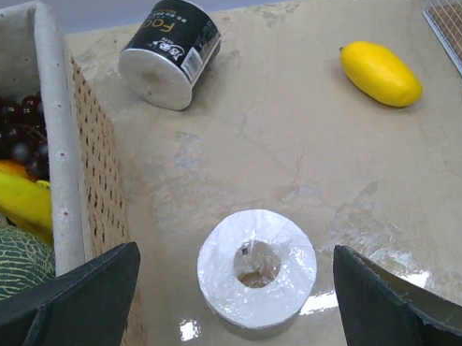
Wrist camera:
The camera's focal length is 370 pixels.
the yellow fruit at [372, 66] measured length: 11.3 cm
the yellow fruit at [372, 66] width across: 6.0 cm
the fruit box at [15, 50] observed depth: 35.9 cm
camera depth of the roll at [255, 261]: 30.1 cm
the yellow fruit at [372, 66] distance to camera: 47.1 cm
